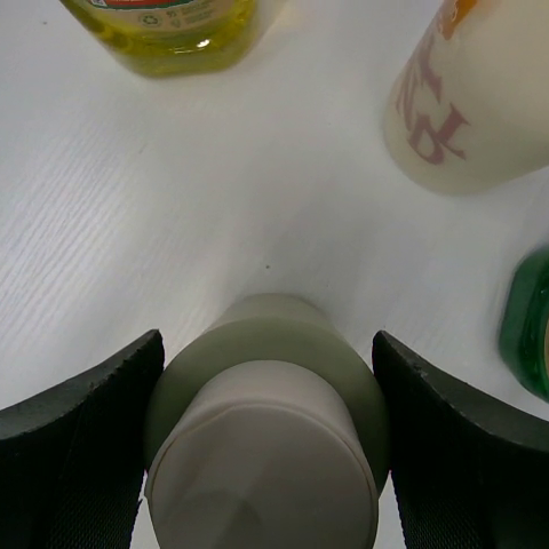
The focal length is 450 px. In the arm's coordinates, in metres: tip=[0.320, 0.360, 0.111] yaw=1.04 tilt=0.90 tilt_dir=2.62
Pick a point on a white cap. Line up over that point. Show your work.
White cap: pixel (261, 468)
Where the gripper would land: (269, 339)
Error right in the picture ≈ 0.000 m
Error up in the picture ≈ -0.018 m
Picture right, in the arm's axes = (cos(yaw), sin(yaw)) = (cos(1.04), sin(1.04)) = (0.506, 0.862)
Picture up, in the arm's axes = (-sin(yaw), cos(yaw)) = (-0.862, 0.506)
Move = error right × picture right + error up × picture up = 0.000 × (0.506, 0.862) + (-0.018) × (-0.862, 0.506) = (0.016, -0.009) m
Goal = tip + move = (0.320, 0.360) + (0.016, -0.009) = (0.336, 0.351) m
Distance to move = √(0.016² + (-0.009)²) = 0.018 m
Lined up already (within 0.02 m)? 0.018 < 0.02, so yes
